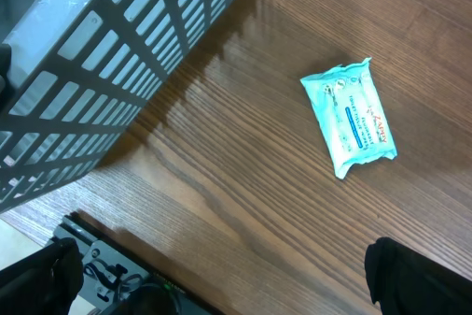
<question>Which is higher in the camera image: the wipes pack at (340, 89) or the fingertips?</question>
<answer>The wipes pack at (340, 89)</answer>
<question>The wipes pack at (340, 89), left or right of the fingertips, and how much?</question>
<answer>Right by 12.8 centimeters</answer>
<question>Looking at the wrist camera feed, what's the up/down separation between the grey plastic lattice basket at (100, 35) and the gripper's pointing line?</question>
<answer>Up by 5.6 centimeters</answer>
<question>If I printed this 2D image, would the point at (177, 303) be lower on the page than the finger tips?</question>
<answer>Yes</answer>
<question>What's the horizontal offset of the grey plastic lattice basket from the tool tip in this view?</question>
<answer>Left by 6.6 centimeters</answer>
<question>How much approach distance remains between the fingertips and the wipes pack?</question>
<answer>~26.9 centimeters</answer>
